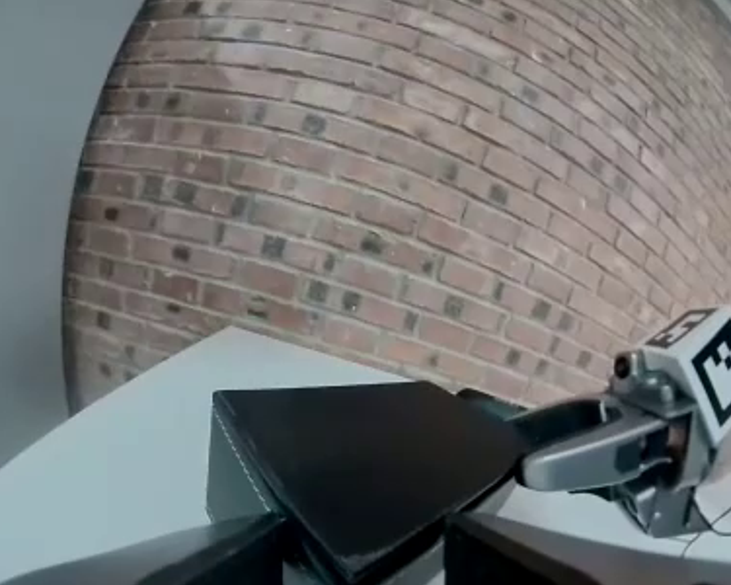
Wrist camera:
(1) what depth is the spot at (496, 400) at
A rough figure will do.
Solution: Around 44 centimetres.
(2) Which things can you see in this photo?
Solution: I can see a black box on a pale table, gripper fingers in the foreground, another robot gripper with a black-and-white marker on the right, and a brick wall behind.
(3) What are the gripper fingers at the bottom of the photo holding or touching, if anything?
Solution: A black box
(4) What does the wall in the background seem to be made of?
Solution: It seems to be made of reddish bricks with mortar between them.
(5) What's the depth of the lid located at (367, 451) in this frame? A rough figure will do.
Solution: Around 13 centimetres.
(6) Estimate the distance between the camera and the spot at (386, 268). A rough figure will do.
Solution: Around 57 centimetres.
